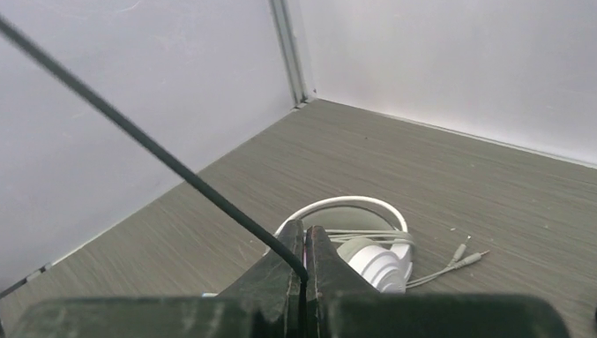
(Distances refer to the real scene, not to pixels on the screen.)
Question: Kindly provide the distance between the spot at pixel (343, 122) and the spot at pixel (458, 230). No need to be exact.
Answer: About 37 cm

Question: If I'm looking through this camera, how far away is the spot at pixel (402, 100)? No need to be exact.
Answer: About 76 cm

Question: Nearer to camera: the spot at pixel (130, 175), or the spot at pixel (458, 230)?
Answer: The spot at pixel (458, 230)

